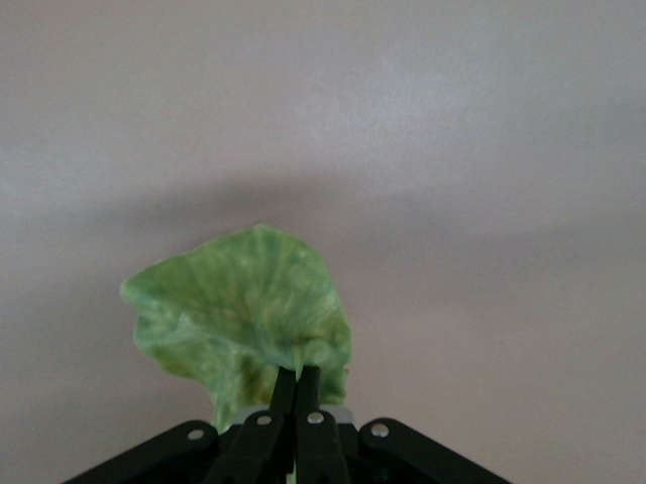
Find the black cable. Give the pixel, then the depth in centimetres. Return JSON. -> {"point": null, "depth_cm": null}
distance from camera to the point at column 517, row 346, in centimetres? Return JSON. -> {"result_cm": 31.7}
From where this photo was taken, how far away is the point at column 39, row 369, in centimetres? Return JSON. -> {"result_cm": 32.0}
